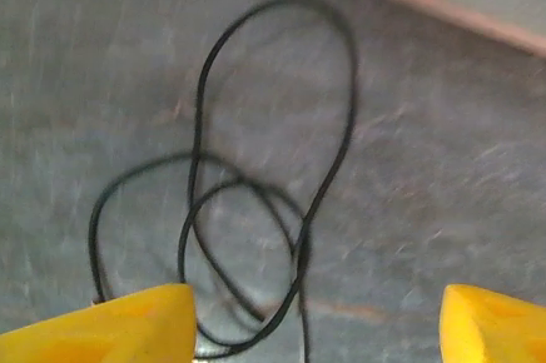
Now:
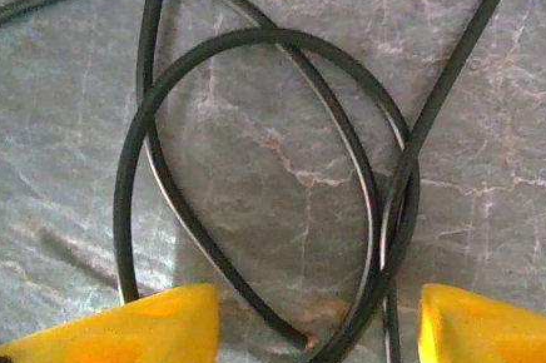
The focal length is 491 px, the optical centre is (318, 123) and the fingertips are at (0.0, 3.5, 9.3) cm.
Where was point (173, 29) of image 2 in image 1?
[202, 179]
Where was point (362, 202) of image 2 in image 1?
[287, 252]
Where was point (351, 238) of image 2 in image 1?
[282, 269]
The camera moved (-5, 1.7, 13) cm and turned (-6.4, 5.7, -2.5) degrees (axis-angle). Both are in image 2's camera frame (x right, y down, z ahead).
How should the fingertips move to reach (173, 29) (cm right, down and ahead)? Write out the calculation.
Same point in image 1: (202, 179)
Lens distortion: small
Corrected for the turn = (202, 179) rotated by (6.4, -5.7, 2.5) degrees = (149, 118)
Disparity in y = 118 - 29 = 89 px
Pixels from centre = 118 - 123 = -5 px
Depth = (focal length × move down - pixels from centre × move ahead) / disparity = (491 × 1.7 - (-5) × 13) / 89 = (834.7 - (-65)) / 89 = 899.7 / 89 = 10.1 cm
Right of the camera = (x - centre x) × depth / focal length = (173 - 318) × 10.1 / 491 = -3.0 cm
Down from the camera = (y - centre y) × depth / focal length = (29 - 123) × 10.1 / 491 = -1.9 cm
From the fingertips = (right, down, depth) - fingertips = (-3.0, -1.9, 10.1) - (0.0, 3.5, 9.3) = (-3.0, -5.4, 0.8) cm
Would the fingertips close on that exact spot? no
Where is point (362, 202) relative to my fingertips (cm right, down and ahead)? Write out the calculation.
Same point in image 1: (287, 252)
Lens distortion: small
Corrected for the turn = (287, 252) rotated by (6.4, -5.7, 2.5) degrees = (234, 193)
Disparity in x = 234 - 362 = -128 px
Pixels from centre = 234 - 318 = -84 px
Depth = (focal length × move right - pixels from centre × move ahead) / disparity = (491 × (-5) - (-84) × 13) / (-128) = (-2455 - (-1092)) / (-128) = -1363 / (-128) = 10.6 cm
Right of the camera = (x - centre x) × depth / focal length = (362 - 318) × 10.6 / 491 = 0.9 cm
Down from the camera = (y - centre y) × depth / focal length = (202 - 123) × 10.6 / 491 = 1.7 cm
From the fingertips = (right, down, depth) - fingertips = (0.9, 1.7, 10.6) - (0.0, 3.5, 9.3) = (0.9, -1.8, 1.3) cm
Would the fingertips close on that exact spot? no
